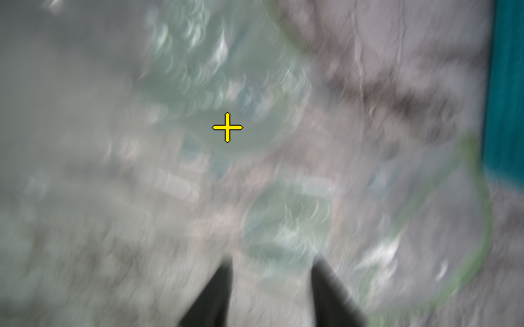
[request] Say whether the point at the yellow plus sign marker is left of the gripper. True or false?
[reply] True.
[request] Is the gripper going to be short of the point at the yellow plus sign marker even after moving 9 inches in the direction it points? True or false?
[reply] False.
